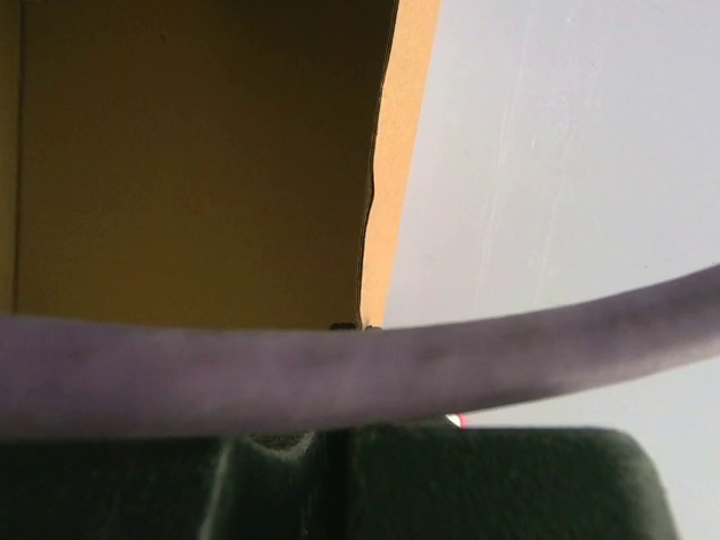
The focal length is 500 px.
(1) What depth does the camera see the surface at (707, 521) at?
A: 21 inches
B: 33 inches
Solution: A: 21 inches
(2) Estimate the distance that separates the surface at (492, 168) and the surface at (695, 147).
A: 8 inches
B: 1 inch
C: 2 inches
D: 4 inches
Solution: A: 8 inches
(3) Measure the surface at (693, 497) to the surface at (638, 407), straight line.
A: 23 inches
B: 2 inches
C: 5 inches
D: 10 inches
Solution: C: 5 inches
